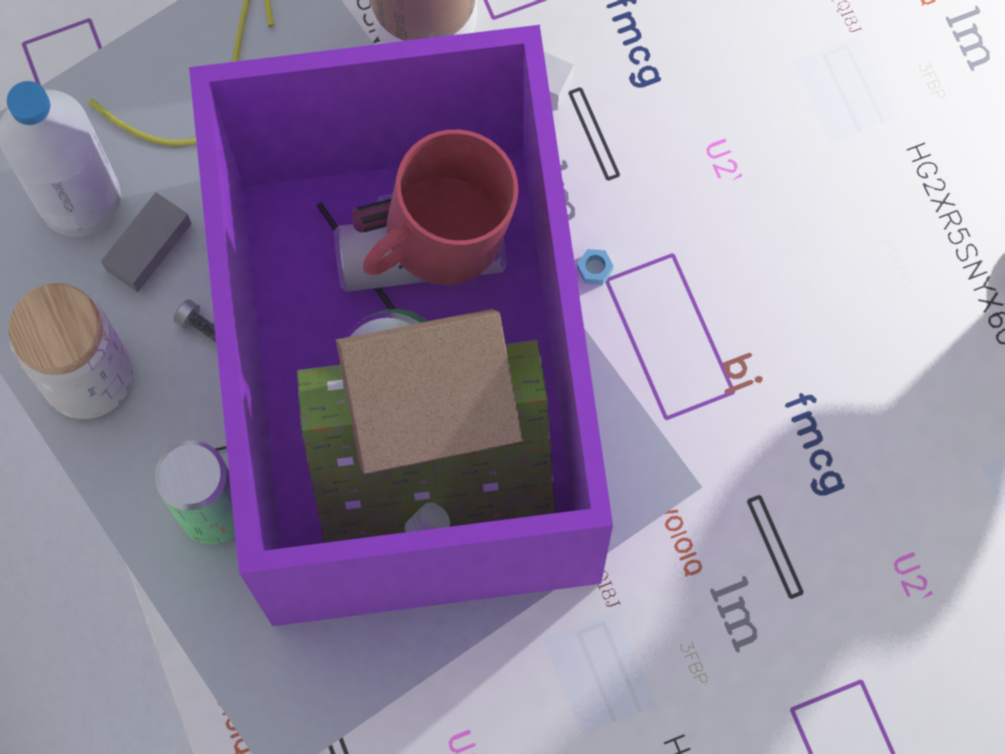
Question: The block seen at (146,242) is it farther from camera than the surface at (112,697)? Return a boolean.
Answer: false

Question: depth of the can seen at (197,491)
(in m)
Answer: approximately 1.65 m

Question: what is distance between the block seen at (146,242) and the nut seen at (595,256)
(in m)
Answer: approximately 0.36 m

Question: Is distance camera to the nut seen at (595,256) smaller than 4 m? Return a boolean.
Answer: true

